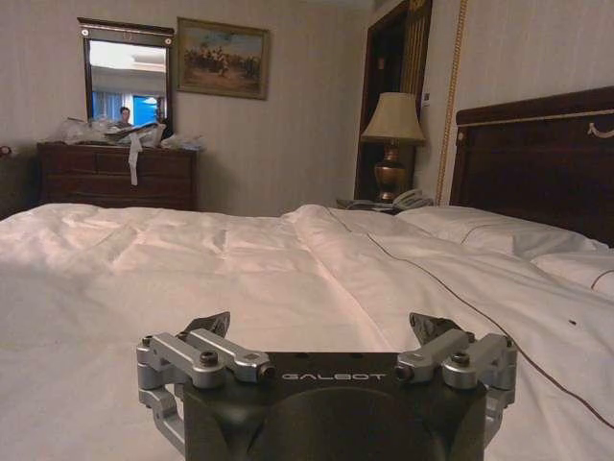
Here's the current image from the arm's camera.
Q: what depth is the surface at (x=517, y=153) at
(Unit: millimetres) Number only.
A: 1722
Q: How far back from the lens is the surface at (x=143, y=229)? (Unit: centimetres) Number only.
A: 135.6
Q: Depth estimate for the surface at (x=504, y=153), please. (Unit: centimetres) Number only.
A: 180.2
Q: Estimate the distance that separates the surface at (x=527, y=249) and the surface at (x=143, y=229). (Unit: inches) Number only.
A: 53.3
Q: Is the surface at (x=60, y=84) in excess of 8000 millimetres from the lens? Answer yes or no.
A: No.
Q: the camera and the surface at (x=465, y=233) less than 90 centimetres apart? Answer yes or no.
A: No.
